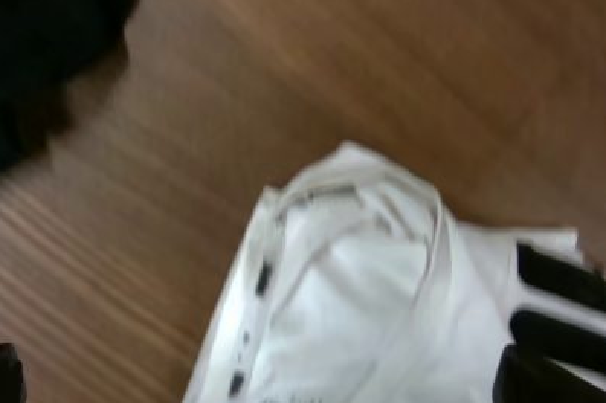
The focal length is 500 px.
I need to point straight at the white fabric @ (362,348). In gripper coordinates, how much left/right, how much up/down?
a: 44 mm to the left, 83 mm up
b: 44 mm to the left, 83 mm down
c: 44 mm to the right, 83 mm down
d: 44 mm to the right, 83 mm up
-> c
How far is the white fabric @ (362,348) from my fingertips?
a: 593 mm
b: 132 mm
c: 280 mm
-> b
